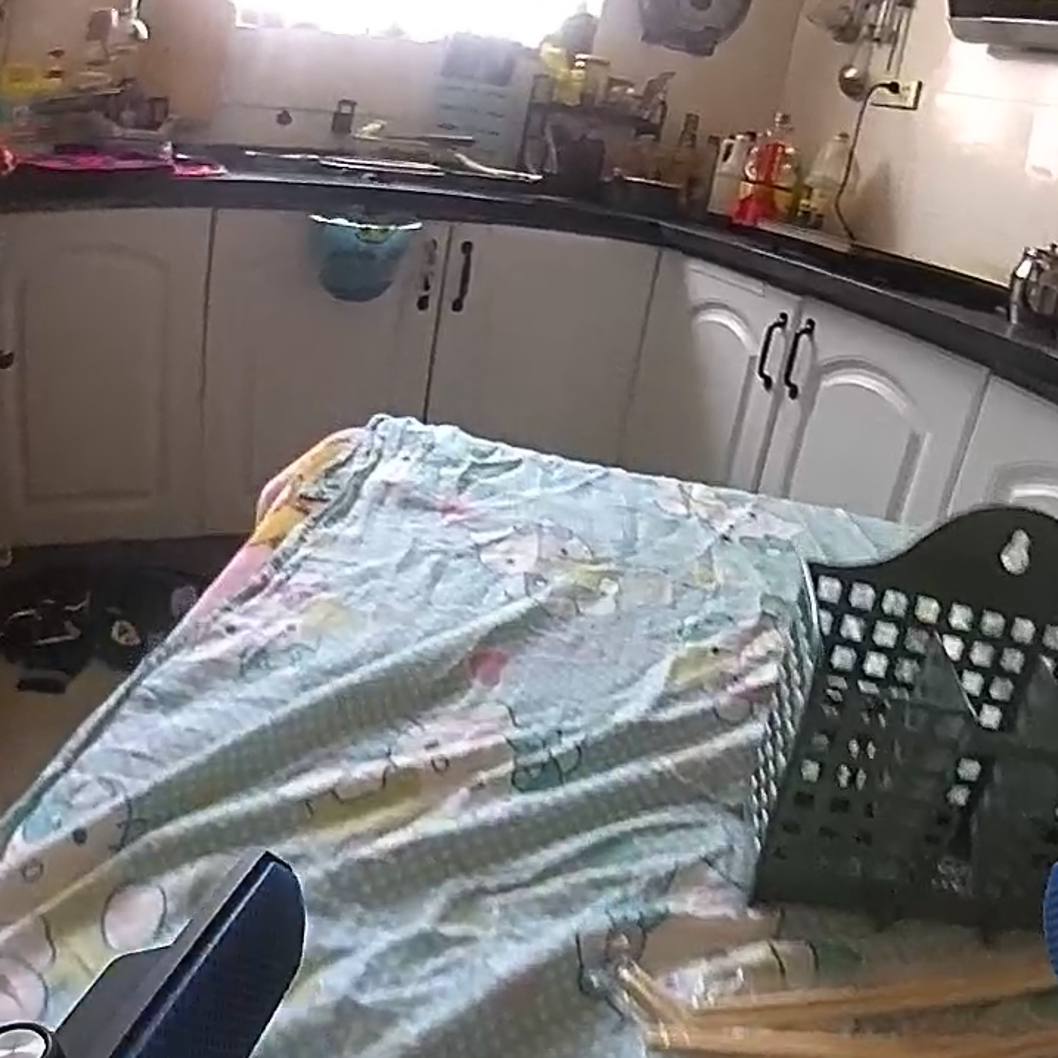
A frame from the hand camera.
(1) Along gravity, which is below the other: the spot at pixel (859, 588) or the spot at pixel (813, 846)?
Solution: the spot at pixel (813, 846)
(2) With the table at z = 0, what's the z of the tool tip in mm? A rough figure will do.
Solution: 161mm
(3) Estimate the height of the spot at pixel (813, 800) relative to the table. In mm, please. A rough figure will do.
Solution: 51mm
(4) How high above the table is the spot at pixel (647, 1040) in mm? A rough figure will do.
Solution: 0mm
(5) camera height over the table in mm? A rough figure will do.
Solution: 252mm
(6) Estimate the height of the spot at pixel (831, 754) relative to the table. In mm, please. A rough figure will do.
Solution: 74mm
